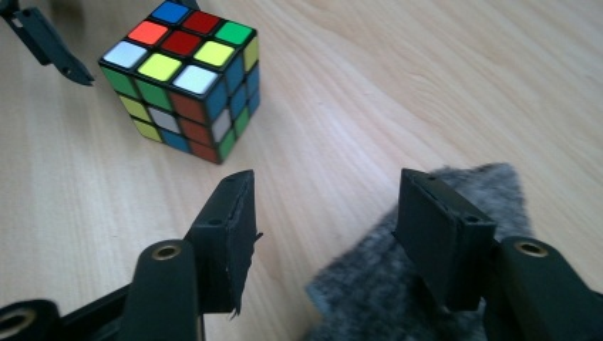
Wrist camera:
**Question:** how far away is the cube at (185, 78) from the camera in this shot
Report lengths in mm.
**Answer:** 139 millimetres

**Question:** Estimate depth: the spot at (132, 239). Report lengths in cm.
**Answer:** 15.7 centimetres

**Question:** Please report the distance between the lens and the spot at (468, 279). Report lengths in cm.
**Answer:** 7.0 centimetres

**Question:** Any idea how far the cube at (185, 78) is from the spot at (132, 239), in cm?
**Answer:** 8.5 centimetres

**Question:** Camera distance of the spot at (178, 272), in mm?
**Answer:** 57 millimetres

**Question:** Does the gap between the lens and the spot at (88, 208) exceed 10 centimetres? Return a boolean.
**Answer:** true

